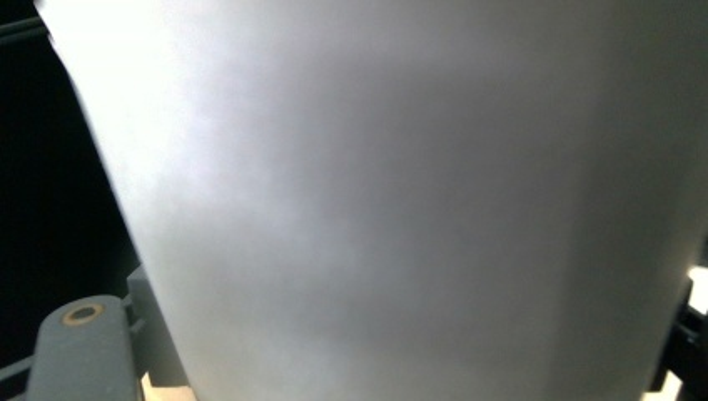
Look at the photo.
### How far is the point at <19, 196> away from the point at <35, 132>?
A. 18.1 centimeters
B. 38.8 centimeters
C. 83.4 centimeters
A

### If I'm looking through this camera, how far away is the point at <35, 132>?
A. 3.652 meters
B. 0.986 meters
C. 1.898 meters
B

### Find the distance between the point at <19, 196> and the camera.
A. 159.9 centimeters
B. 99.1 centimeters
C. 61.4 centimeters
B

